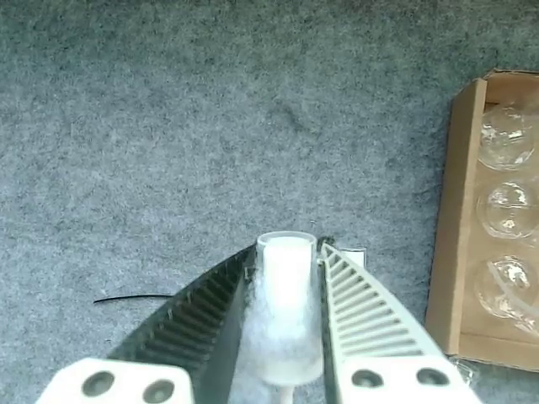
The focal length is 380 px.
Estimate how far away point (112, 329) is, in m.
0.266
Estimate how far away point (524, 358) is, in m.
0.214
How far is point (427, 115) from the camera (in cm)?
24.4
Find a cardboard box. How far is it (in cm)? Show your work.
Pixel: (459, 219)
Endpoints: (482, 77), (482, 362)
Size in pixels = 362 - 77 = 285 px
Actual size ~ 15.3 cm
Distance = focal length * actual size / size in pixels = 380 * 15.3 / 285 = 20.4 cm
